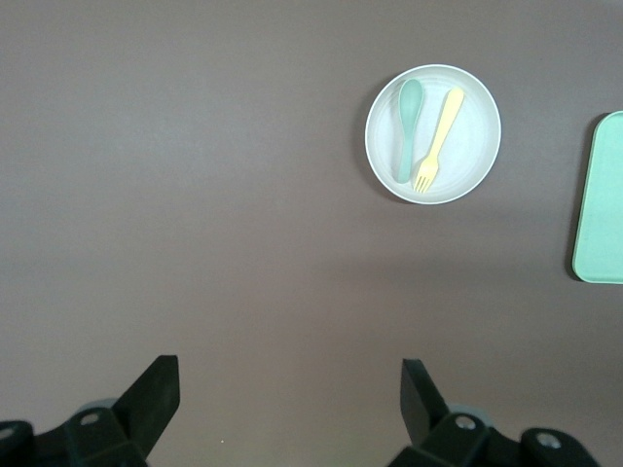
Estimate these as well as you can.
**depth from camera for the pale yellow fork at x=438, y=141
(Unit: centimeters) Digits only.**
56.5

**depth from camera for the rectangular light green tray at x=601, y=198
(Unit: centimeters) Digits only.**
58.5

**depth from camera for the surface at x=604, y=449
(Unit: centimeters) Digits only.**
66.1

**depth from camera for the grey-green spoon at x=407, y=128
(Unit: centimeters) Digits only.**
55.9

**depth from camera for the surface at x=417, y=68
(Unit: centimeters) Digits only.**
53.5

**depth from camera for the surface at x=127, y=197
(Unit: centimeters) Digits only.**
58.1

